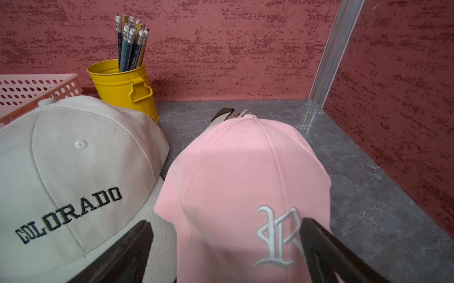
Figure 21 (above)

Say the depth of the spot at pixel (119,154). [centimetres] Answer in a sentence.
From where the picture was taken, the spot at pixel (119,154) is about 16.5 cm away.
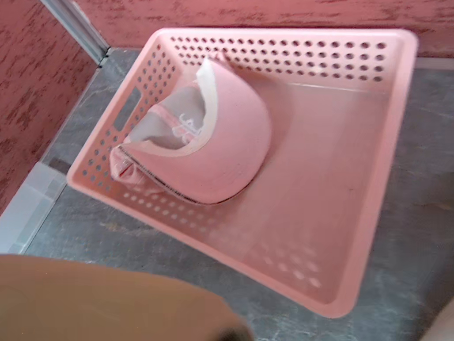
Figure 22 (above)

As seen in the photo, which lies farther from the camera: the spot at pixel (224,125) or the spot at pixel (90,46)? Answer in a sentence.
In this photo, of the spot at pixel (224,125) and the spot at pixel (90,46), the more distant one is the spot at pixel (90,46).
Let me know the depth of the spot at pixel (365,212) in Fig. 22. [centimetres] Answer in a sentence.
The spot at pixel (365,212) in Fig. 22 sits 24.0 cm from the camera.
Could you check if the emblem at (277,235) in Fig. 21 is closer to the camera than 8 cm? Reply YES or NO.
NO
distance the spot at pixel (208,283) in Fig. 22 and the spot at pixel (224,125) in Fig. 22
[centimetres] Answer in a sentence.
The estimated distance from the spot at pixel (224,125) in Fig. 22 to the spot at pixel (208,283) in Fig. 22 is 18.0 cm.
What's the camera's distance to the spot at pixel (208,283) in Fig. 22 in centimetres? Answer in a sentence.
The spot at pixel (208,283) in Fig. 22 is at a depth of 34.1 cm.
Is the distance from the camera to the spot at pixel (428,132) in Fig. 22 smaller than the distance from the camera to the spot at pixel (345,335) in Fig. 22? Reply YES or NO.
NO
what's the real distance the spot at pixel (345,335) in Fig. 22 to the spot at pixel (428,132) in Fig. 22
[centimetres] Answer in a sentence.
A straight line from the spot at pixel (345,335) in Fig. 22 to the spot at pixel (428,132) in Fig. 22 would be 20.8 cm long.
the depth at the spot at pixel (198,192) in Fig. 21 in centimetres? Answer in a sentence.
The camera's distance to the spot at pixel (198,192) in Fig. 21 comes out to 13.4 cm.
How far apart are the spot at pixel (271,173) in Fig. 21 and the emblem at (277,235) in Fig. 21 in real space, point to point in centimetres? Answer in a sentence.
The direct distance between the spot at pixel (271,173) in Fig. 21 and the emblem at (277,235) in Fig. 21 works out to 4.0 cm.
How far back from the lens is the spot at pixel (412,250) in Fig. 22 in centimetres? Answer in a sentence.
The estimated depth of the spot at pixel (412,250) in Fig. 22 from the camera is 29.5 cm.
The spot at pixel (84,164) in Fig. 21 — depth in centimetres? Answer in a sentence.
Measured from the camera, the spot at pixel (84,164) in Fig. 21 is 14.4 cm away.
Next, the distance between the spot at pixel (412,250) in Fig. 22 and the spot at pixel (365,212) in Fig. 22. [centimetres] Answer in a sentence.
As the crow flies, the spot at pixel (412,250) in Fig. 22 to the spot at pixel (365,212) in Fig. 22 is 9.2 cm.
